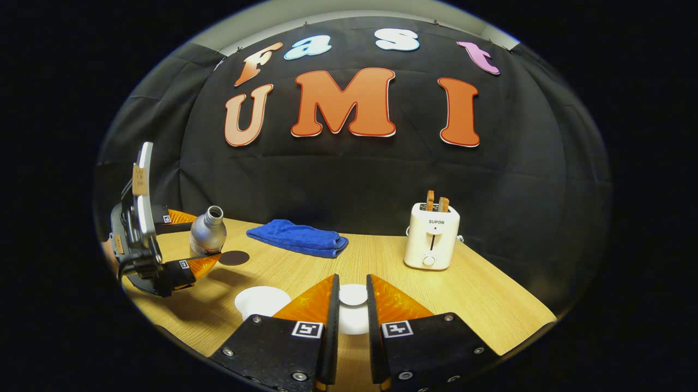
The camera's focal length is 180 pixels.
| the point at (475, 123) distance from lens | 38.3 centimeters |
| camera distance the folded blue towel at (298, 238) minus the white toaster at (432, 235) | 18.5 centimeters |
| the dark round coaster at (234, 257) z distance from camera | 38.4 centimeters |
